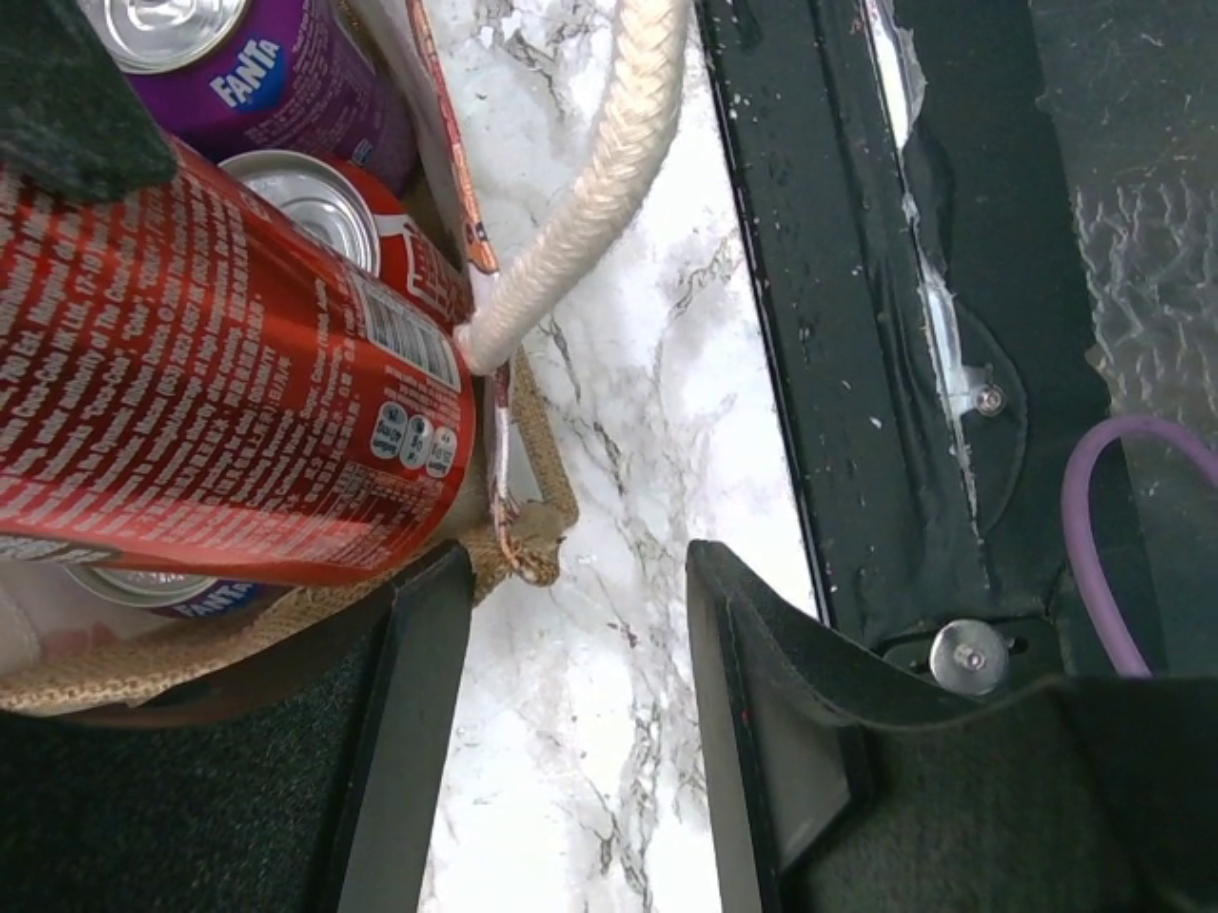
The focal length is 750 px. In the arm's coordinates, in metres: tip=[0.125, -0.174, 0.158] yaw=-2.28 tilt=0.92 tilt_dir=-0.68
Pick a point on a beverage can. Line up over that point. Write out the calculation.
Beverage can: at (238, 77)
Going straight down, the gripper lands at: (608, 531)
Error right in the image ≈ -0.087 m
Error up in the image ≈ 0.119 m
Image right, in the arm's axes = (cos(yaw), sin(yaw)) = (cos(-2.28), sin(-2.28)) = (-0.651, -0.759)
Image up, in the arm's axes = (-sin(yaw), cos(yaw)) = (0.759, -0.651)
Move = error right · image right + error up · image up = -0.087 · (-0.651, -0.759) + 0.119 · (0.759, -0.651) = (0.147, -0.011) m
New position = tip + move = (0.125, -0.174) + (0.147, -0.011) = (0.272, -0.185) m
Distance to move = √(0.147² + (-0.011)²) = 0.147 m
Lined up before the move (within 0.02 m)? 0.147 ≥ 0.02, so no
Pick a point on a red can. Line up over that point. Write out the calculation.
Red can: at (231, 407)
Going straight down, the gripper lands at: (608, 531)
Error right in the image ≈ -0.039 m
Error up in the image ≈ 0.024 m
Image right, in the arm's axes = (cos(yaw), sin(yaw)) = (cos(-2.28), sin(-2.28)) = (-0.651, -0.759)
Image up, in the arm's axes = (-sin(yaw), cos(yaw)) = (0.759, -0.651)
Move = error right · image right + error up · image up = -0.039 · (-0.651, -0.759) + 0.024 · (0.759, -0.651) = (0.044, 0.014) m
New position = tip + move = (0.125, -0.174) + (0.044, 0.014) = (0.169, -0.160) m
Distance to move = √(0.044² + 0.014²) = 0.046 m
Lined up before the move (within 0.02 m)? 0.046 ≥ 0.02, so no
